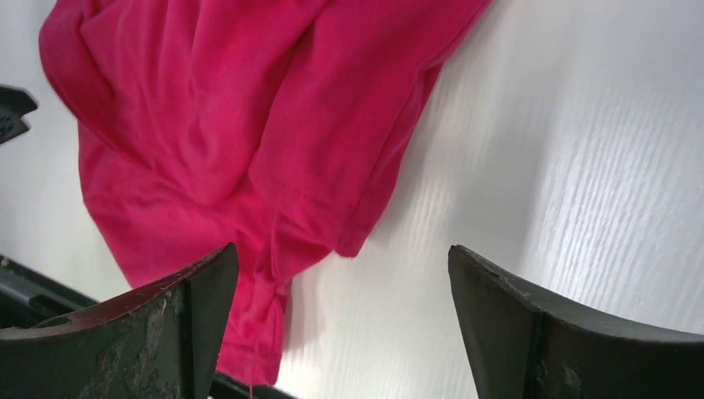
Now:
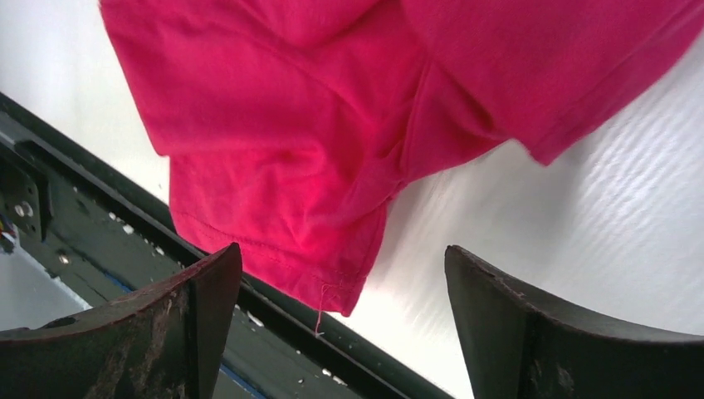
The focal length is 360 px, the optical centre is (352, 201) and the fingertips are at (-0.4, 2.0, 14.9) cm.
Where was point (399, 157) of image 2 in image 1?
[270, 269]
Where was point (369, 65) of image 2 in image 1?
[253, 210]
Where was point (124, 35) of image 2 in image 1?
[101, 214]
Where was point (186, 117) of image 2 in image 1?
[149, 261]
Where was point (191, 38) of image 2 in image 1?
[145, 208]
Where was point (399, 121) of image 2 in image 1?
[270, 245]
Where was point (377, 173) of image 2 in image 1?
[260, 282]
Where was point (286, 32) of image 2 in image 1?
[199, 198]
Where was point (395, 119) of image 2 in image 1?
[269, 243]
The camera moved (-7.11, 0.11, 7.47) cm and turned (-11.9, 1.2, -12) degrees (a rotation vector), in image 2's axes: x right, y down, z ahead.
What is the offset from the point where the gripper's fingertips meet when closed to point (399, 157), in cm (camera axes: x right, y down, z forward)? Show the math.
Match in image 1: (270, 269)
Lens distortion: small
Corrected for the turn = (270, 269) rotated by (11.9, -1.2, 12) degrees = (259, 175)
Disparity in x = 259 - 399 = -140 px
Pixels from centre = 259 - 352 = -93 px
Depth = (focal length * move right - pixels from centre * move ahead) / disparity = (360 * (-7.11) - (-93) * 7.47) / (-140) = (-2559.6 - (-694.71)) / (-140) = -1864.89 / (-140) = 13.3 cm
Right of the camera = (x - centre x) * depth / focal length = (399 - 352) * 13.3 / 360 = 1.7 cm
Down from the camera = (y - centre y) * depth / focal length = (157 - 201) * 13.3 / 360 = -1.6 cm
Offset = (right, down, depth) - fingertips = (1.7, -1.6, 13.3) - (-0.4, 2.0, 14.9) = (2.1, -3.6, -1.6) cm
Between the fingers? no
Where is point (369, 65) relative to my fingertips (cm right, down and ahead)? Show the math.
Match in image 1: (253, 210)
Lens distortion: small
Corrected for the turn = (253, 210) rotated by (11.9, -1.2, 12) degrees = (251, 112)
Disparity in x = 251 - 369 = -118 px
Pixels from centre = 251 - 352 = -101 px
Depth = (focal length * move right - pixels from centre * move ahead) / disparity = (360 * (-7.11) - (-101) * 7.47) / (-118) = (-2559.6 - (-754.47)) / (-118) = -1805.13 / (-118) = 15.3 cm
Right of the camera = (x - centre x) * depth / focal length = (369 - 352) * 15.3 / 360 = 0.7 cm
Down from the camera = (y - centre y) * depth / focal length = (65 - 201) * 15.3 / 360 = -5.8 cm
Offset = (right, down, depth) - fingertips = (0.7, -5.8, 15.3) - (-0.4, 2.0, 14.9) = (1.1, -7.8, 0.4) cm
Between the fingers? no
